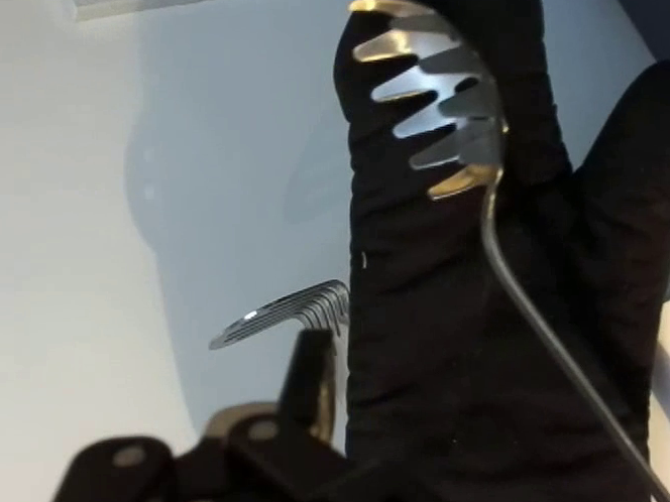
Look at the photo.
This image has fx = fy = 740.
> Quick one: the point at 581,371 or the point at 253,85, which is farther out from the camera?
The point at 253,85
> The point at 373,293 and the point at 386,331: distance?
0.018 meters
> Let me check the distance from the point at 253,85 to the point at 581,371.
0.435 meters
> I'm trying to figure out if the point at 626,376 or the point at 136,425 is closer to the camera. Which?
The point at 626,376
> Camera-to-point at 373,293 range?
0.329 meters
